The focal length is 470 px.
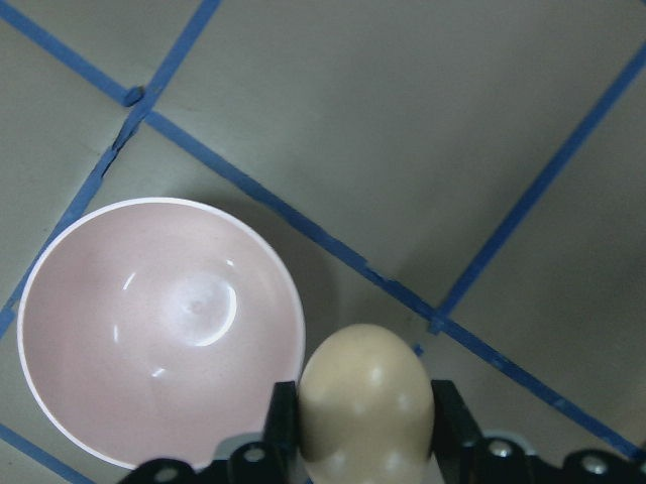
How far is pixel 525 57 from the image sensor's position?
0.314m

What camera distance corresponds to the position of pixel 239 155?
0.319 m

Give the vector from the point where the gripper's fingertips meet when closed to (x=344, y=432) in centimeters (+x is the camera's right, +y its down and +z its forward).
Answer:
(-0.7, -0.7, -3.4)

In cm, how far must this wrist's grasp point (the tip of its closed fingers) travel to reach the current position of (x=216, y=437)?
17.1

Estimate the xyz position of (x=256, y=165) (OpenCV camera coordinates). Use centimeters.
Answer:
(-4.7, -5.3, 32.0)

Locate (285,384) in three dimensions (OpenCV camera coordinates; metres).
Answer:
(-0.013, 0.046, 0.153)

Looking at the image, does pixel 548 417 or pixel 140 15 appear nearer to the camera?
pixel 140 15

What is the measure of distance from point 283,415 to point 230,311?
7.33 inches

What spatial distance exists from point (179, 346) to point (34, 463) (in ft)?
0.477

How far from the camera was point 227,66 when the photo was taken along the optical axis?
31.2cm

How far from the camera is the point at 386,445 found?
0.405 feet

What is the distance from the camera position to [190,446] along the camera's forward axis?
0.287 metres

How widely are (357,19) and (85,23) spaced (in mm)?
180

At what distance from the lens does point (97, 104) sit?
0.313 meters

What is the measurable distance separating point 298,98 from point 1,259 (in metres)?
0.232

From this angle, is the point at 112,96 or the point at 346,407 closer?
the point at 346,407

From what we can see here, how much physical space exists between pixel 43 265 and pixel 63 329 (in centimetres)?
4.9

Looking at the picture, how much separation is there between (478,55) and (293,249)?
0.181 m

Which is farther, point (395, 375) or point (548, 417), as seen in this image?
point (548, 417)

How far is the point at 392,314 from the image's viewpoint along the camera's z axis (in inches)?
13.06

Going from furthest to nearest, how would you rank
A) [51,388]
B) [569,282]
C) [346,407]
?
[569,282] > [51,388] > [346,407]

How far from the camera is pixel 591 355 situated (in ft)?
1.104

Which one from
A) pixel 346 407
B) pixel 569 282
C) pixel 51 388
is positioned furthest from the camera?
pixel 569 282

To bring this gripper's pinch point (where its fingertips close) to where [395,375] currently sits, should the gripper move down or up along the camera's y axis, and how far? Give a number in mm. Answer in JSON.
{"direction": "up", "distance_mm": 21}

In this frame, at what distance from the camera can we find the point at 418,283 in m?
0.330

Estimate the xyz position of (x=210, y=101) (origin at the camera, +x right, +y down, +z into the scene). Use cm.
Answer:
(-7.7, -9.6, 31.5)

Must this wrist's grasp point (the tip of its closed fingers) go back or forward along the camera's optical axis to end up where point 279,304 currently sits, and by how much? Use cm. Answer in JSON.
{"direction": "forward", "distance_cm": 13.9}
